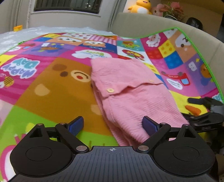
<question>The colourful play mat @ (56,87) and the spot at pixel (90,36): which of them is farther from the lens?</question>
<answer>The spot at pixel (90,36).</answer>
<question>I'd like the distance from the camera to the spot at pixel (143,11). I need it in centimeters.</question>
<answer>It's roughly 95.3 centimeters from the lens.</answer>
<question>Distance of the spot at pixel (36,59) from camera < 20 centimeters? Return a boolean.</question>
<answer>false</answer>
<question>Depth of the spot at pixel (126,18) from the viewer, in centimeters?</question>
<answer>Depth: 93.7 centimeters.</answer>
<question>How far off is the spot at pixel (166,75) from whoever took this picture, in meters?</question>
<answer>It's roughly 0.438 meters from the lens.</answer>
